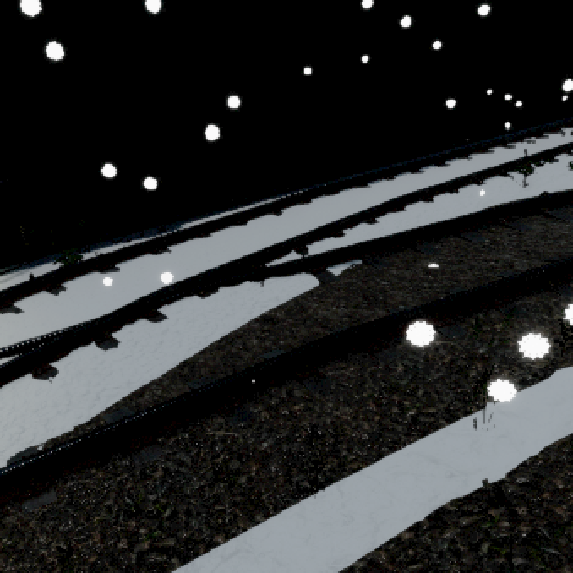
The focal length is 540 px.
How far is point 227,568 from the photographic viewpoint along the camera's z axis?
115 inches

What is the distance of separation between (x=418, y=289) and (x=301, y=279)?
1.39m

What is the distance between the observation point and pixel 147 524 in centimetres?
316

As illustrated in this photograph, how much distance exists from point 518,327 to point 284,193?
8523 millimetres

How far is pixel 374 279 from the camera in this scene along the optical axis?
6.55m

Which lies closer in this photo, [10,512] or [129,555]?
[129,555]

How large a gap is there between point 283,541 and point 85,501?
1.28m

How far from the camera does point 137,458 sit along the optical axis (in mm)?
3613

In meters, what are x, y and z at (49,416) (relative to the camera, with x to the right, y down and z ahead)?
(-1.90, 1.04, 4.16)

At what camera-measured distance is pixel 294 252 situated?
24.3 ft

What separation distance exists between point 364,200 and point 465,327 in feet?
18.6

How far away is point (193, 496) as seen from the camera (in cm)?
335

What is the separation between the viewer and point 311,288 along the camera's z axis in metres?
6.42

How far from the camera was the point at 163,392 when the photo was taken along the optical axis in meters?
4.47

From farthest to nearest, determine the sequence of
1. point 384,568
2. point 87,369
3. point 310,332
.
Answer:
point 310,332 → point 87,369 → point 384,568

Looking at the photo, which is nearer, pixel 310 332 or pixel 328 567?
pixel 328 567

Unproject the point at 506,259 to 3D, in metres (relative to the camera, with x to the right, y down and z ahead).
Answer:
(2.62, -0.32, 6.77)

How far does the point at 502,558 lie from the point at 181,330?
3.54 meters

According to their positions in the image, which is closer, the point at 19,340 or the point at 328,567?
the point at 328,567

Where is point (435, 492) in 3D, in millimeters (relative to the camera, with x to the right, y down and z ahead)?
(893, 1257, 3346)

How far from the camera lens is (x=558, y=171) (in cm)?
1158

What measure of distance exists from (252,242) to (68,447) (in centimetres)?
507

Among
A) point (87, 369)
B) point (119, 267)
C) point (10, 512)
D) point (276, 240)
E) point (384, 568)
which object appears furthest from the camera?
point (276, 240)
